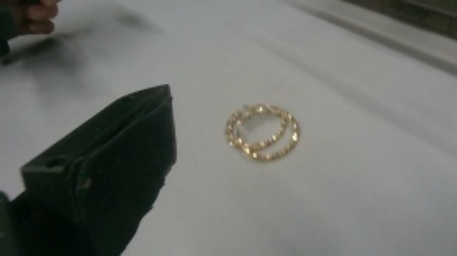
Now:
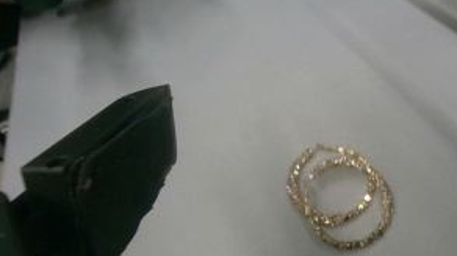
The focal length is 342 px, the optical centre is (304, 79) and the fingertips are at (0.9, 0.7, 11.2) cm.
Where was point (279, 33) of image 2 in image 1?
[207, 45]
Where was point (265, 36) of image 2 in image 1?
[196, 48]
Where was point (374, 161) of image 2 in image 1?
[285, 109]
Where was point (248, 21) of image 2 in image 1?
[181, 40]
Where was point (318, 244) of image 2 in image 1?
[249, 162]
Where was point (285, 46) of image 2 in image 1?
[213, 52]
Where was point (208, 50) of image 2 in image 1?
[153, 64]
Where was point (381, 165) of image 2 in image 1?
[290, 110]
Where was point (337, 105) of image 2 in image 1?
[255, 81]
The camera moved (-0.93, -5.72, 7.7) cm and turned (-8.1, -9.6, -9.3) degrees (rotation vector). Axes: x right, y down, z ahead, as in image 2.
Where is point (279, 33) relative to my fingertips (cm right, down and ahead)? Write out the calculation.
In image 1: (207, 45)
Lens distortion: small
With the camera's turn undone = (207, 45) rotated by (8.1, 9.6, 9.3) degrees = (275, -14)
Parallax in y = -14 - 33 = -47 px
Pixels from centre = -14 - 79 = -93 px
Depth = (focal length · move down - pixels from centre · move ahead) / parallax = (342 · (-5.72) - (-93) · 7.7) / (-47) = (-1956.24 - (-716.1)) / (-47) = -1240.14 / (-47) = 26.4 cm
Right of the camera = (x - centre x) · depth / focal length = (279 - 304) · 26.4 / 342 = -1.9 cm
Down from the camera = (y - centre y) · depth / focal length = (33 - 79) · 26.4 / 342 = -3.6 cm
From the fingertips = (right, down, depth) - fingertips = (-1.9, -3.6, 26.4) - (0.9, 0.7, 11.2) = (-2.8, -4.3, 15.2) cm
Between the fingers? no
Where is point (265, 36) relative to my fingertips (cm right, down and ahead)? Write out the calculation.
In image 1: (196, 48)
Lens distortion: small
With the camera's turn undone = (196, 48) rotated by (8.1, 9.6, 9.3) degrees = (264, -12)
Parallax in y = -12 - 36 = -48 px
Pixels from centre = -12 - 79 = -91 px
Depth = (focal length · move down - pixels from centre · move ahead) / parallax = (342 · (-5.72) - (-91) · 7.7) / (-48) = (-1956.24 - (-700.7)) / (-48) = -1255.54 / (-48) = 26.2 cm
Right of the camera = (x - centre x) · depth / focal length = (265 - 304) · 26.2 / 342 = -3.0 cm
Down from the camera = (y - centre y) · depth / focal length = (36 - 79) · 26.2 / 342 = -3.3 cm
From the fingertips = (right, down, depth) - fingertips = (-3.0, -3.3, 26.2) - (0.9, 0.7, 11.2) = (-3.9, -4.0, 15.0) cm
Between the fingers? no
